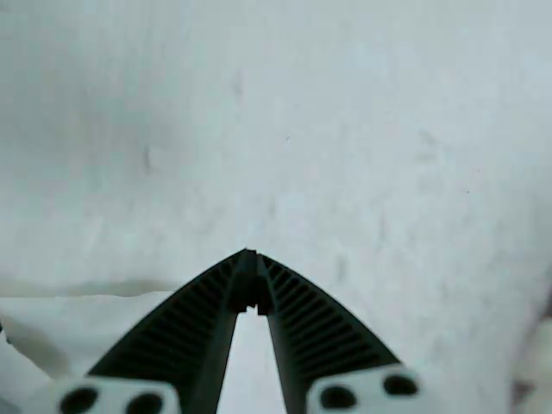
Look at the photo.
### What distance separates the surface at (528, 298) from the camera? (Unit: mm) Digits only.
193

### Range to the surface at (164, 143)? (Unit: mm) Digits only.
178

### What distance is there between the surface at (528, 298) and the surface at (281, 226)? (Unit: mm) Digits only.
127

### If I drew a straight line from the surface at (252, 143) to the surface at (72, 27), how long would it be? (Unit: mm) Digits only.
93

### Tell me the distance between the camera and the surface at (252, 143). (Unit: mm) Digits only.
179

